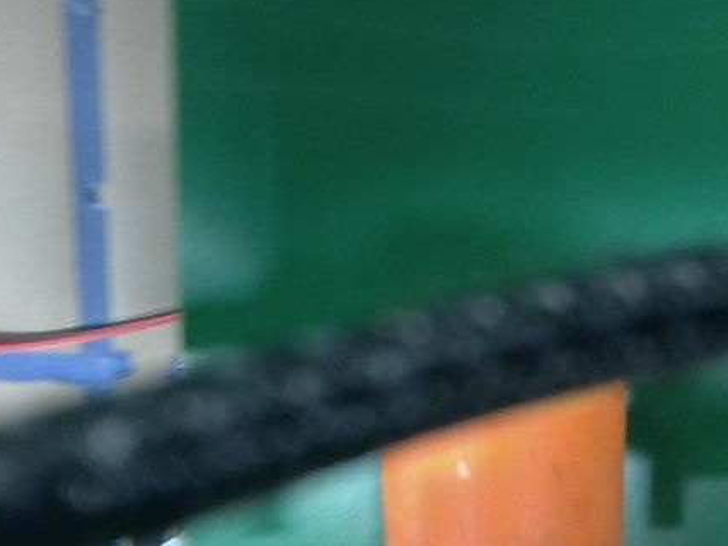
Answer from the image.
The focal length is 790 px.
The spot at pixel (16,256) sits 244 mm from the camera.
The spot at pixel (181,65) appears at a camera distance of 156 mm.
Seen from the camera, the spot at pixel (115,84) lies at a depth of 232 mm.
